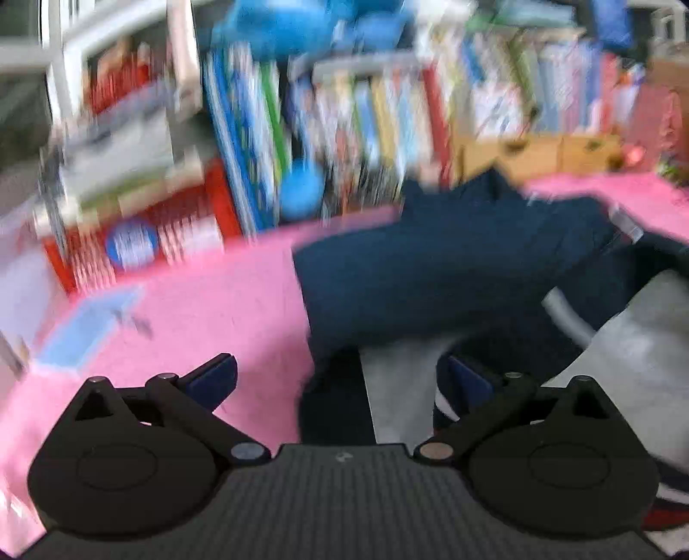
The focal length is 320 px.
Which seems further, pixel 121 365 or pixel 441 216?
pixel 441 216

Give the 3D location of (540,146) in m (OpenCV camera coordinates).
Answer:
(0.367, -0.249, 0.481)

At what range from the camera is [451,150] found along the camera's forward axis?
47.5 cm

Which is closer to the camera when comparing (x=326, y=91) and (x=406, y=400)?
(x=406, y=400)

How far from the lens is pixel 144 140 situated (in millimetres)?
307

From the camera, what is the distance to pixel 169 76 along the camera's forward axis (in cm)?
33.9

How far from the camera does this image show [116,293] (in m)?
0.40

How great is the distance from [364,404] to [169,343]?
0.21 meters

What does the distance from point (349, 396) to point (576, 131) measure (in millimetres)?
702

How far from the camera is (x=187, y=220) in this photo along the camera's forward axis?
1.385 ft

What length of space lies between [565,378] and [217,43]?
553 millimetres

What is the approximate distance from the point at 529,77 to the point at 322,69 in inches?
16.37

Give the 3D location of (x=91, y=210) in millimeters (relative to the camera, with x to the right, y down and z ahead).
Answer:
(-331, -91, 319)

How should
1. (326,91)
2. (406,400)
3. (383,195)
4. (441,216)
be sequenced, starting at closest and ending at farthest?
(406,400)
(441,216)
(326,91)
(383,195)

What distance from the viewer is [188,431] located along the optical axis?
0.07 metres

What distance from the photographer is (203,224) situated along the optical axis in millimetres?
431

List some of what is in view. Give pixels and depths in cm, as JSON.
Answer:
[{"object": "navy jacket", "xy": [452, 267], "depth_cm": 25.2}, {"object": "red crate", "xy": [142, 232], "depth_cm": 41.5}, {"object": "pink mat", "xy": [193, 318], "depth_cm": 31.7}, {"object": "blue sheet", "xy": [82, 331], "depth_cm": 32.9}]

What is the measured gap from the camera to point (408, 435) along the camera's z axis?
0.549ft
